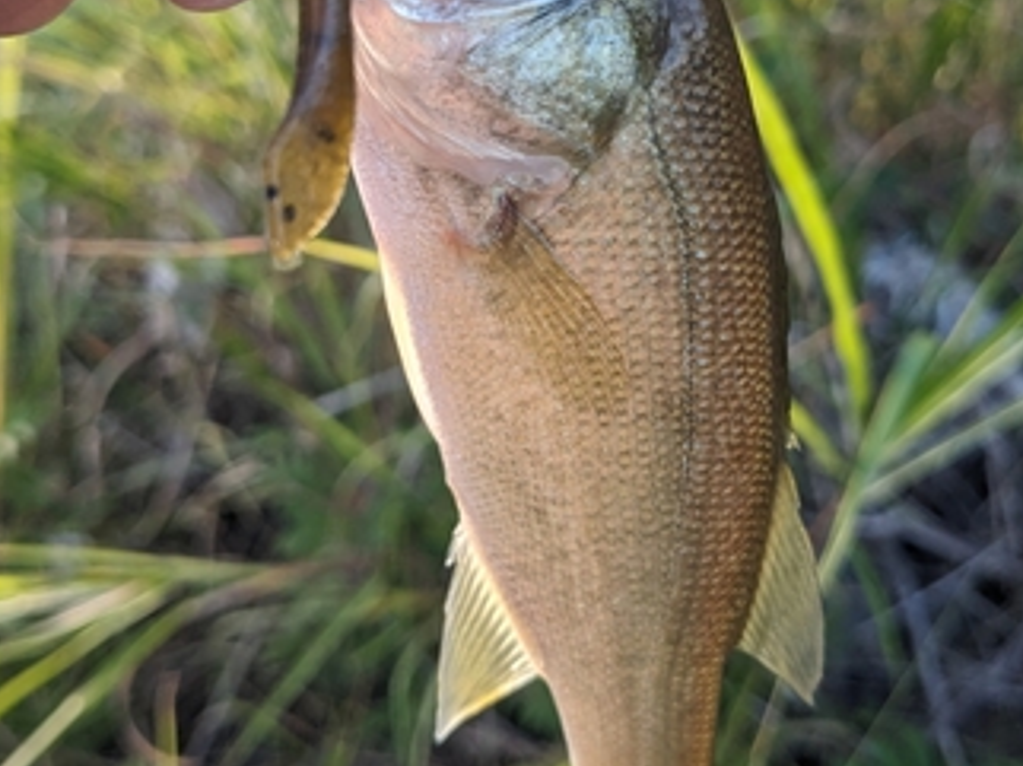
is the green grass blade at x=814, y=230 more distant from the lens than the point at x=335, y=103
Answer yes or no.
Yes.
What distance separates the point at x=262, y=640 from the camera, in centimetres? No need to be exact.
33 centimetres.
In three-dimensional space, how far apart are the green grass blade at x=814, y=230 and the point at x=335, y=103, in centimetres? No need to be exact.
Roughly 12 centimetres.
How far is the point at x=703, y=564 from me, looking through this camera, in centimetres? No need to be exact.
22 centimetres or so.
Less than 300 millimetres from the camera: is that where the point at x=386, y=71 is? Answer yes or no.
Yes.
